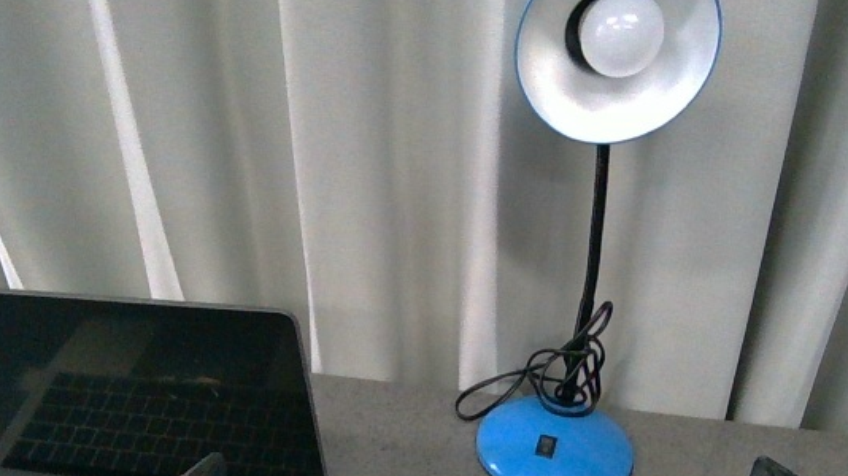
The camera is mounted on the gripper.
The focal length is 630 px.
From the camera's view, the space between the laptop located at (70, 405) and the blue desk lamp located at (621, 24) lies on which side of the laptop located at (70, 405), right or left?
right

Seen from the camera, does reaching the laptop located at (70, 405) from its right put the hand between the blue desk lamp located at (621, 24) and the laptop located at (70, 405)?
yes

